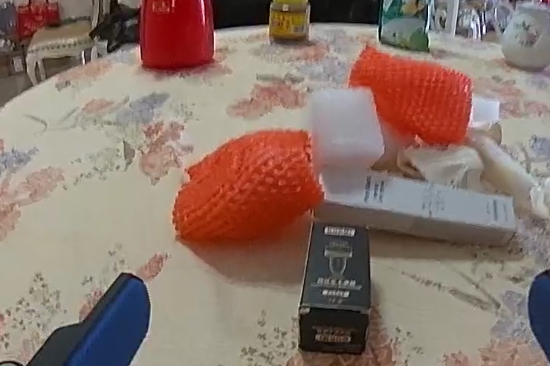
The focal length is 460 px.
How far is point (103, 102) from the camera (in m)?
0.590
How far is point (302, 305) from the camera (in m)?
0.233
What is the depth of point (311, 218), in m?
0.375
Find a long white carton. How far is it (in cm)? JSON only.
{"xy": [417, 209], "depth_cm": 34.0}
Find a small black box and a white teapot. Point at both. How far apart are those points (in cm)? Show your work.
Small black box: pixel (335, 289), depth ≈ 24.3 cm
White teapot: pixel (536, 36), depth ≈ 87.4 cm
Difference in the image plane ≈ 51.4 cm
Depth difference = 87.4 − 24.3 = 63.1 cm
Total distance = √(difference in the image plane² + depth difference²) = √(51.4² + 63.1²) = 81.4 cm
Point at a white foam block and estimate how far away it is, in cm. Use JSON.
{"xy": [346, 129], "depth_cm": 35.4}
